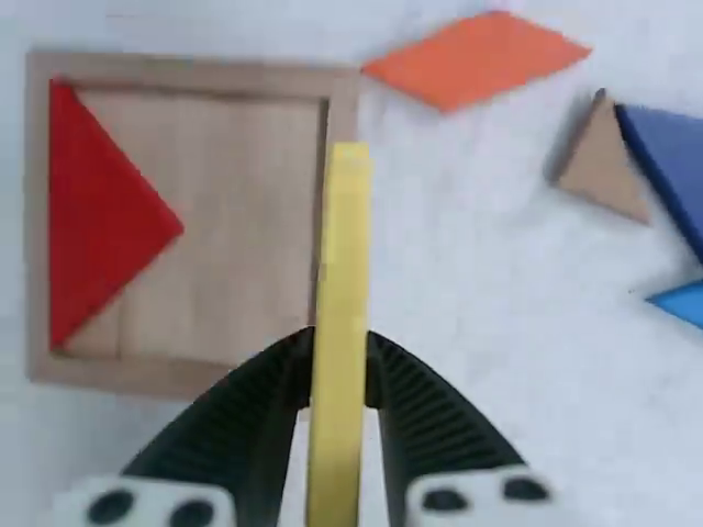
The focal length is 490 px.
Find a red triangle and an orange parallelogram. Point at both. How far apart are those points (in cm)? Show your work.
Red triangle: pixel (100, 208), depth ≈ 17.9 cm
Orange parallelogram: pixel (479, 56), depth ≈ 16.5 cm
Gap in the image plane ≈ 14.2 cm
Depth gap = 17.9 − 16.5 = 1.4 cm
Total distance = √(gap in the image plane² + depth gap²) = √(14.2² + 1.4²) = 14.3 cm
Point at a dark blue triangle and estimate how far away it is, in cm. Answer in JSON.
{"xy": [670, 153], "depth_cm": 16.3}
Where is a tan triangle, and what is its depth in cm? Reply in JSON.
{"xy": [604, 164], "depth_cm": 16.6}
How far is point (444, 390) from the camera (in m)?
0.103
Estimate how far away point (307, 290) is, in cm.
18.3
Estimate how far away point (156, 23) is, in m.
0.171
